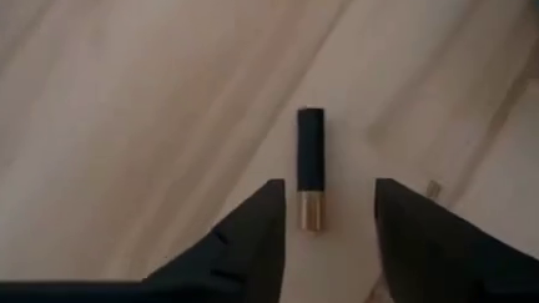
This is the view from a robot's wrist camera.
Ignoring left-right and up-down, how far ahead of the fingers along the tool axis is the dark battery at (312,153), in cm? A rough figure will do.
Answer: around 3 cm
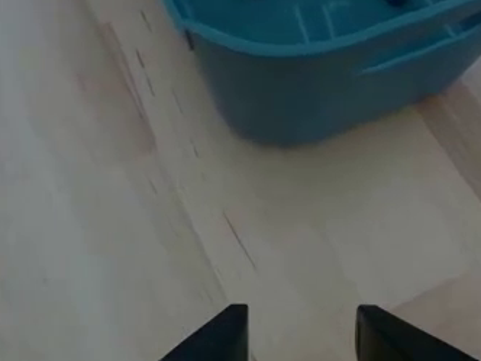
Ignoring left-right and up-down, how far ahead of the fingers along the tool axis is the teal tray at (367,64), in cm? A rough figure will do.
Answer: around 6 cm
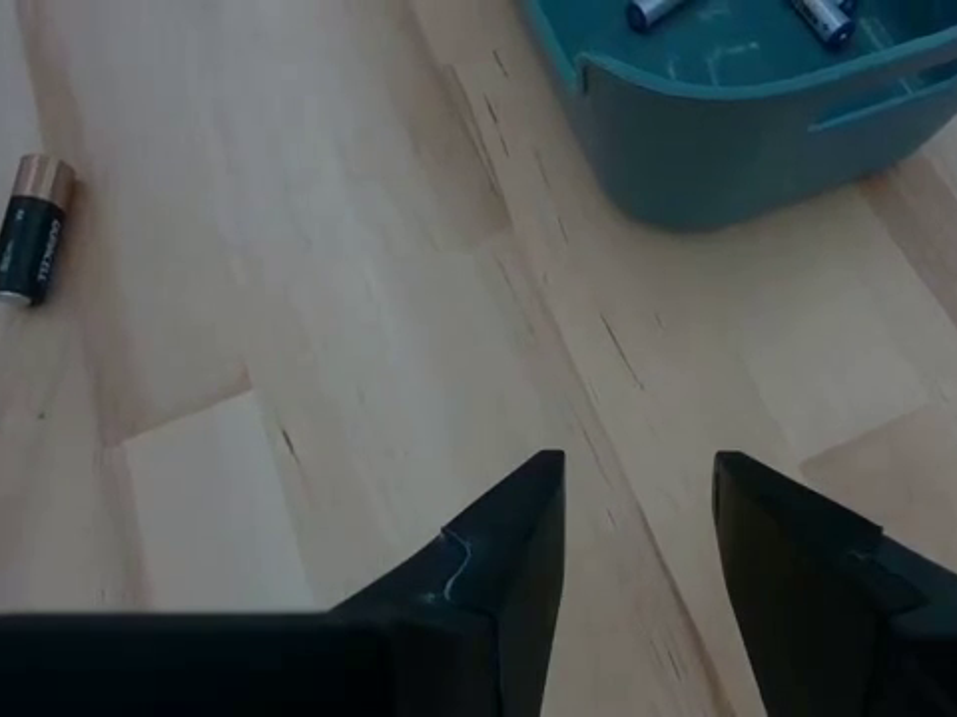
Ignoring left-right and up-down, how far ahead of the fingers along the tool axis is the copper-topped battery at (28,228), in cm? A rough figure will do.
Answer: around 11 cm
